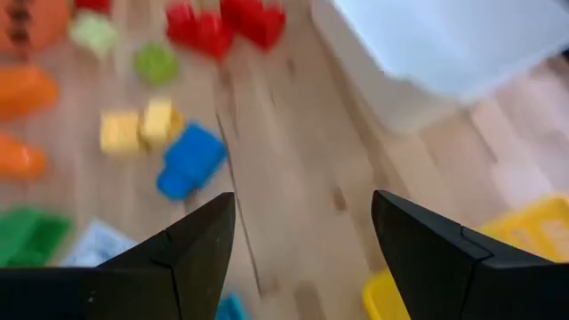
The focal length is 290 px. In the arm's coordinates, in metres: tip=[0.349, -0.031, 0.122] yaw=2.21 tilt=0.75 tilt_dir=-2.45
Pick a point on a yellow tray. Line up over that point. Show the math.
Yellow tray: at (532, 229)
Going straight down, the gripper lands at: (304, 244)
Offset right in the picture ≈ 0.160 m
Offset up in the picture ≈ 0.007 m
Picture right, in the arm's axes = (cos(yaw), sin(yaw)) = (cos(2.21), sin(2.21)) = (-0.597, 0.803)
Picture up, in the arm's axes = (-sin(yaw), cos(yaw)) = (-0.803, -0.597)
Move = offset right × picture right + offset up × picture up = 0.160 × (-0.597, 0.803) + 0.007 × (-0.803, -0.597) = (-0.101, 0.124) m
Goal = tip + move = (0.349, -0.031) + (-0.101, 0.124) = (0.248, 0.093) m
Distance to move = √((-0.101)² + 0.124²) = 0.160 m
Lined up already (within 0.02 m)? 0.160 ≥ 0.02, so no
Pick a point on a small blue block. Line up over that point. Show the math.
Small blue block: at (174, 185)
Going straight down, the gripper lands at: (304, 244)
Offset right in the picture ≈ -0.100 m
Offset up in the picture ≈ 0.040 m
Picture right, in the arm's axes = (cos(yaw), sin(yaw)) = (cos(2.21), sin(2.21)) = (-0.597, 0.803)
Picture up, in the arm's axes = (-sin(yaw), cos(yaw)) = (-0.803, -0.597)
Move = offset right × picture right + offset up × picture up = -0.100 × (-0.597, 0.803) + 0.040 × (-0.803, -0.597) = (0.028, -0.104) m
Goal = tip + move = (0.349, -0.031) + (0.028, -0.104) = (0.377, -0.135) m
Distance to move = √(0.028² + (-0.104)²) = 0.108 m
Lined up already (within 0.02 m)? 0.108 ≥ 0.02, so no
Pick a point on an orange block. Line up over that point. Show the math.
Orange block: at (28, 92)
Going straight down, the gripper lands at: (304, 244)
Offset right in the picture ≈ -0.244 m
Offset up in the picture ≈ 0.125 m
Picture right, in the arm's axes = (cos(yaw), sin(yaw)) = (cos(2.21), sin(2.21)) = (-0.597, 0.803)
Picture up, in the arm's axes = (-sin(yaw), cos(yaw)) = (-0.803, -0.597)
Move = offset right × picture right + offset up × picture up = -0.244 × (-0.597, 0.803) + 0.125 × (-0.803, -0.597) = (0.045, -0.271) m
Goal = tip + move = (0.349, -0.031) + (0.045, -0.271) = (0.394, -0.302) m
Distance to move = √(0.045² + (-0.271)²) = 0.275 m
Lined up already (within 0.02 m)? 0.275 ≥ 0.02, so no
